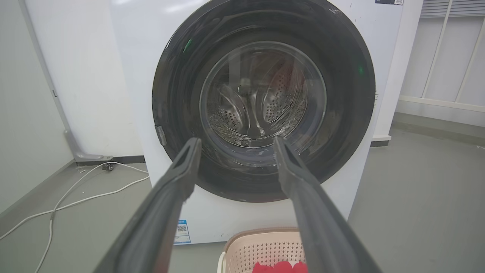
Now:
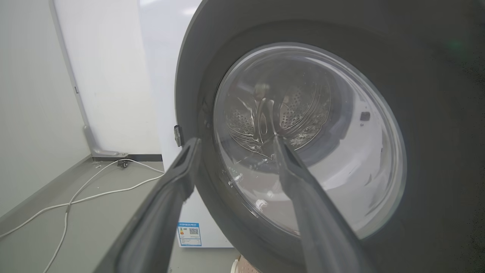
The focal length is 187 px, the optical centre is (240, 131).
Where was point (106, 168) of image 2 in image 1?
[91, 172]
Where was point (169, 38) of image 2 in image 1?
[144, 38]
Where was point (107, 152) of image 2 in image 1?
[91, 156]
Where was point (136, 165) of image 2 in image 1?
[122, 168]
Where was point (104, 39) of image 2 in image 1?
[81, 40]
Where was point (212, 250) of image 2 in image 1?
[201, 246]
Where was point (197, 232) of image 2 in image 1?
[186, 228]
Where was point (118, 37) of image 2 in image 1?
[96, 38]
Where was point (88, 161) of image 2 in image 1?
[71, 166]
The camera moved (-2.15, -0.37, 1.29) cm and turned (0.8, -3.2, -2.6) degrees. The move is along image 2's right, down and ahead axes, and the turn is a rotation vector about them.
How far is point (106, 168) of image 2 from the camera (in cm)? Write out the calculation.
Same point in image 1: (91, 172)
Lens distortion: small
With the camera's turn undone = (91, 172) rotated by (-0.8, 3.2, 2.6) degrees = (105, 167)
Disparity in x = 105 - 106 = -1 px, too small to triangulate
Depth by eye: about 109.4 cm
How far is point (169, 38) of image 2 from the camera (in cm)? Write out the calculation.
Same point in image 1: (144, 38)
Lens distortion: small
With the camera's turn undone = (144, 38) rotated by (-0.8, 3.2, 2.6) degrees = (162, 40)
Disparity in x = 162 - 169 = -7 px, too small to triangulate
Depth by eye: about 37.1 cm
